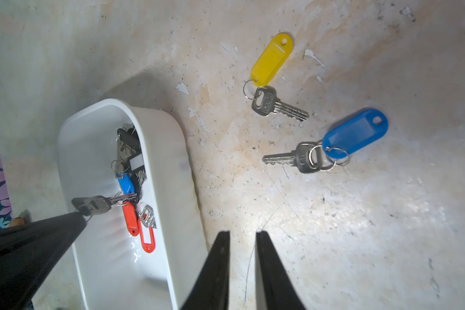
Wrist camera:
If this photo were flipped vertically, top to bottom, would the yellow-tagged key at (277, 51) be on the right or left side of the blue tag at (353, 135)? -> left
If the arm picks up objects in order from the left of the image to the right, which does it grab first, the blue tag at (353, 135) or the yellow-tagged key at (277, 51)? -> the yellow-tagged key
Reading the photo row by row from the bottom, which of the yellow-tagged key at (277, 51) or the blue tag at (353, 135) would you reach first? -> the blue tag
